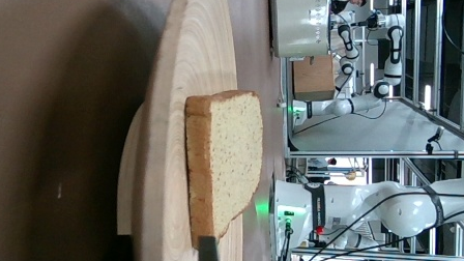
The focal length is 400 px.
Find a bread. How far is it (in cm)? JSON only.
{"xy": [224, 120], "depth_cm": 28.6}
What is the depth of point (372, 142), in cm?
264.5
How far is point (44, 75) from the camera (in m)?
0.161
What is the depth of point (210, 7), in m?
0.277
